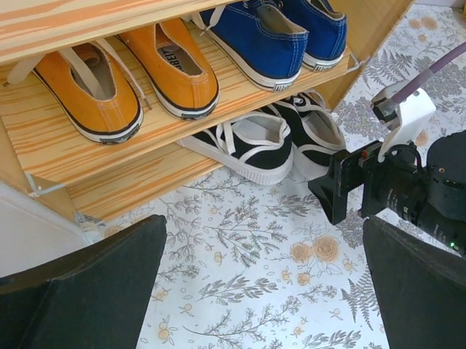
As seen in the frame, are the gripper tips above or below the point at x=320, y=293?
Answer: Above.
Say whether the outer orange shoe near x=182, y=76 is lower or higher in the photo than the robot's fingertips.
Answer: Higher.
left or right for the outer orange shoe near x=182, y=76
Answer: Left.
